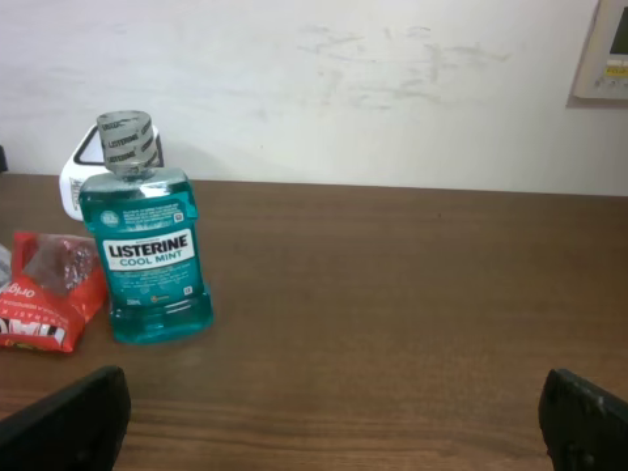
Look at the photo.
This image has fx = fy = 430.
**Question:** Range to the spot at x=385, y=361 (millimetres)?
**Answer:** About 327 millimetres.

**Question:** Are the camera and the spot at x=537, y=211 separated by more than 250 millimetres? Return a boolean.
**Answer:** true

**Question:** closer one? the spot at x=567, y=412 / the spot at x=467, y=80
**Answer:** I'd say the spot at x=567, y=412.

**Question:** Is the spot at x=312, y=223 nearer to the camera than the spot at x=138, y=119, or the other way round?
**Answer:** The spot at x=138, y=119, by the look of it.

